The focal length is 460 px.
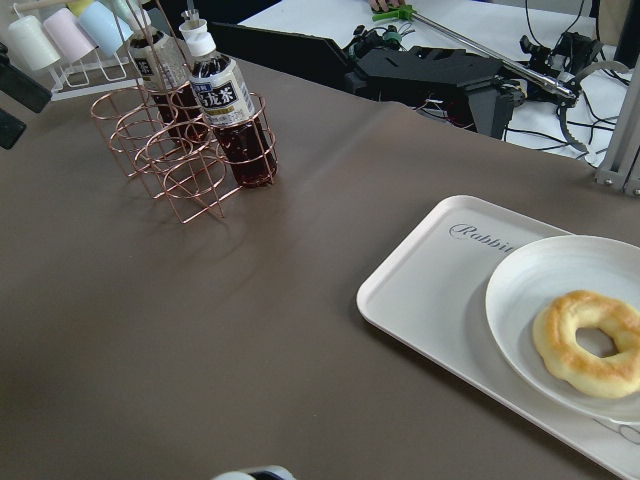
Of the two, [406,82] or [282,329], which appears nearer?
[282,329]

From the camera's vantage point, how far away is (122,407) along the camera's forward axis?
462 millimetres

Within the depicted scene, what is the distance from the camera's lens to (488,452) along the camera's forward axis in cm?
38.2

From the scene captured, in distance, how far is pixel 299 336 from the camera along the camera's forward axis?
0.488 m

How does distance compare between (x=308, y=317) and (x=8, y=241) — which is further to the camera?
(x=8, y=241)

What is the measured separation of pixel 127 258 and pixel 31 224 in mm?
207

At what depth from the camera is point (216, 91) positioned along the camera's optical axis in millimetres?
555

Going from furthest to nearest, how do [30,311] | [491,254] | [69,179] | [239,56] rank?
[239,56]
[69,179]
[30,311]
[491,254]

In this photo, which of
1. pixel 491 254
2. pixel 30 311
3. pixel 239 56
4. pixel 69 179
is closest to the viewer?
pixel 491 254

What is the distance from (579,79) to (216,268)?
661 millimetres

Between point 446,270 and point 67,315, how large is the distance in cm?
45.3

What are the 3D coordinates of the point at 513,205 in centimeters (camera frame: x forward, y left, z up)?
(57.2, -23.8, 4.1)

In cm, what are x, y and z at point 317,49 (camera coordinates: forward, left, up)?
(91.0, 0.7, 37.2)

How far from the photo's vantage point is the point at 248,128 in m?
0.607

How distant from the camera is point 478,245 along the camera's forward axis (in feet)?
1.752

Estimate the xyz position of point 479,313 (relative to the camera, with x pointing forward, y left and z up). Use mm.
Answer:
(472, -161, -77)

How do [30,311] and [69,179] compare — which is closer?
[30,311]

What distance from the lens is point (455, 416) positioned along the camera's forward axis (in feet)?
1.335

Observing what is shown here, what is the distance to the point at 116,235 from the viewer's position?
0.651 metres

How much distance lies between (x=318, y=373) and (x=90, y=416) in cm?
23.2

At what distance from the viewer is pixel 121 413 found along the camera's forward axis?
0.458 m

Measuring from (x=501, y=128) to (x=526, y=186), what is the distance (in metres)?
0.245

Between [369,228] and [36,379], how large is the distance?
0.414 metres
